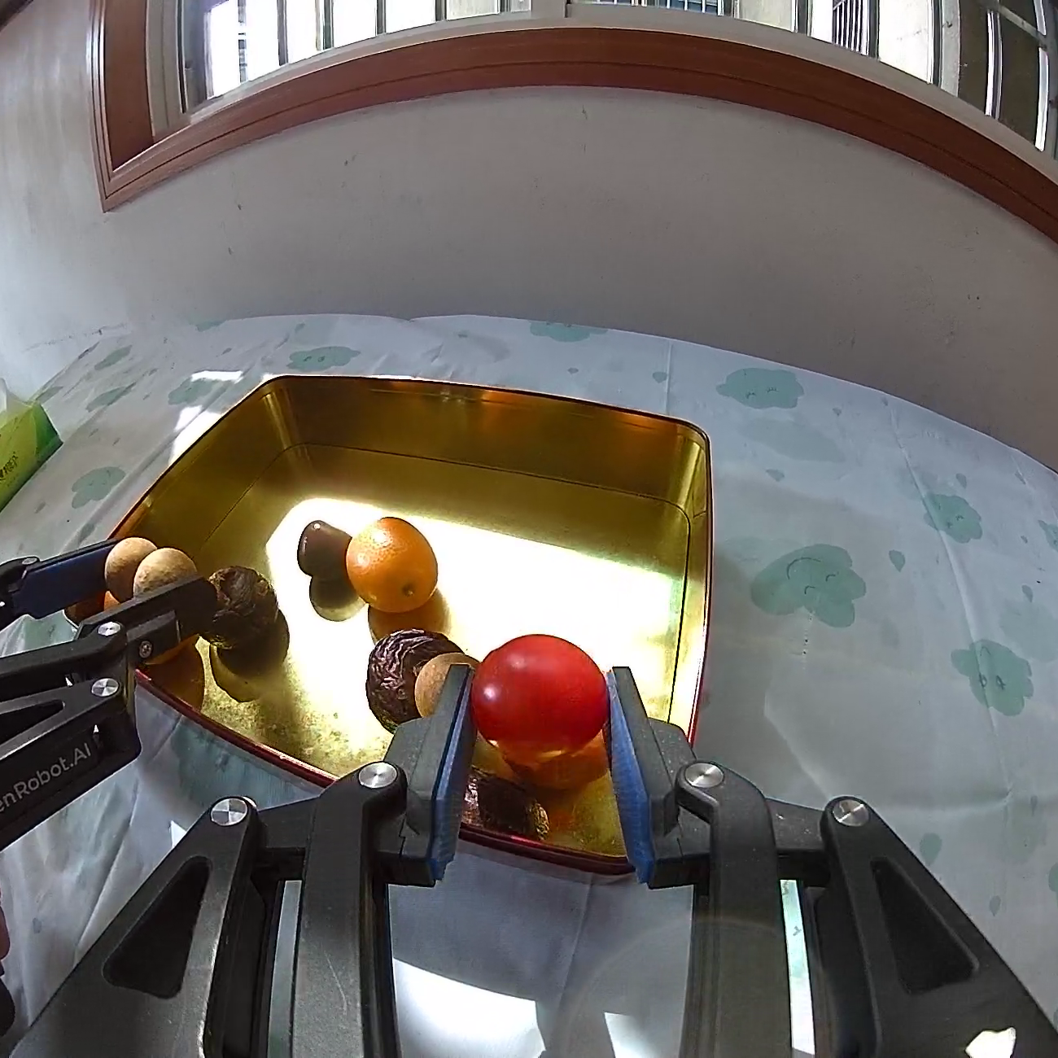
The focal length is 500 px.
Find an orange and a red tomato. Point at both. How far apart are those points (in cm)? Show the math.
Orange: pixel (389, 556), depth ≈ 17.8 cm
Red tomato: pixel (539, 696), depth ≈ 10.1 cm
Gap in the image plane ≈ 6.2 cm
Depth gap = 17.8 - 10.1 = 7.7 cm
Distance = sqrt(gap in the image plane^2 + depth gap^2) = sqrt(6.2^2 + 7.7^2) = 9.9 cm
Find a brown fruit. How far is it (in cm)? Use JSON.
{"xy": [163, 567], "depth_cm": 13.2}
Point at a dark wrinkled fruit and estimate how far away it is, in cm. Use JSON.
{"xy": [399, 655], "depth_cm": 15.6}
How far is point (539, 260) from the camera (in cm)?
45.8
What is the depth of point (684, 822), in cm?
6.8
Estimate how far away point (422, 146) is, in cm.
38.7
